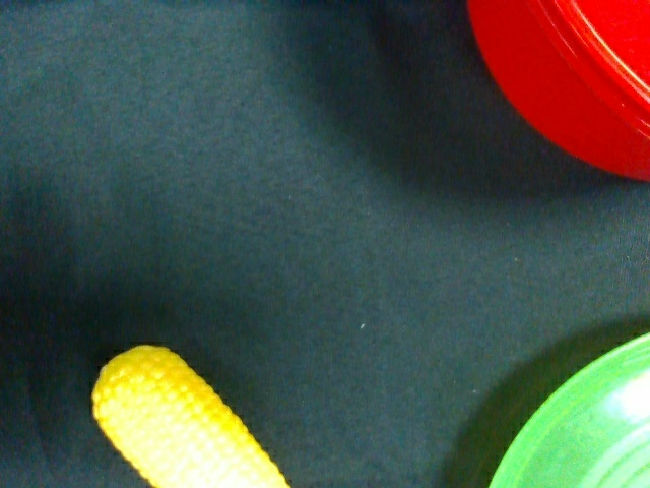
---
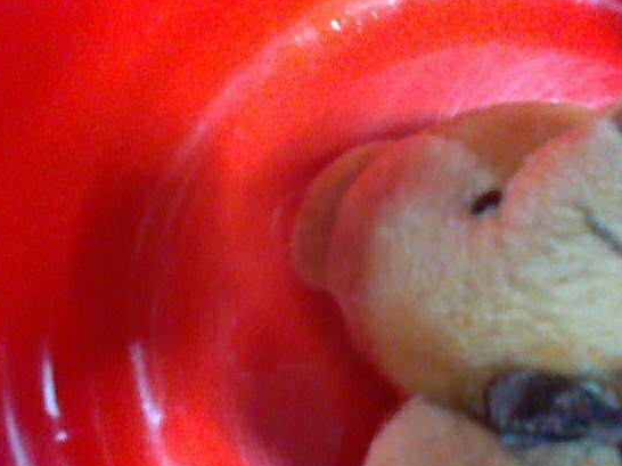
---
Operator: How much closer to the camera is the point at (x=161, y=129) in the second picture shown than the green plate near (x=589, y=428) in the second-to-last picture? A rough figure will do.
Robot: 9 centimetres
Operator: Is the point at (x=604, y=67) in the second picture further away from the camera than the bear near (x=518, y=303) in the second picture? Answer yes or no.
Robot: Yes
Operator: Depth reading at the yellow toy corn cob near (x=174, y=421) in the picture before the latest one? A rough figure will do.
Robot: About 20 centimetres
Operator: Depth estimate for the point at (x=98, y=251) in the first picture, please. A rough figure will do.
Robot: About 23 centimetres
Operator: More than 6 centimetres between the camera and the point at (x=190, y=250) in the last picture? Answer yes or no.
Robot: Yes
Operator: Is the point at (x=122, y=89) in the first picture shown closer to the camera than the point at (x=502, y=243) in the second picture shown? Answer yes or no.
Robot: No
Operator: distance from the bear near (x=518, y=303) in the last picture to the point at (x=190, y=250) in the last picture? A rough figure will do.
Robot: About 7 centimetres
